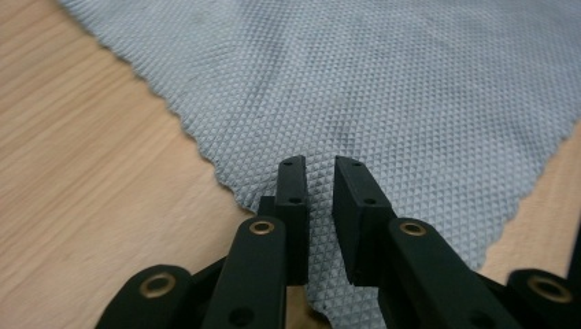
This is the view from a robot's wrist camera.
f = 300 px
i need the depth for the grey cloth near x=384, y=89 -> It's 0.169 metres away.
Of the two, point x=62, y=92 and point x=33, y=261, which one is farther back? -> The more distant is point x=62, y=92.
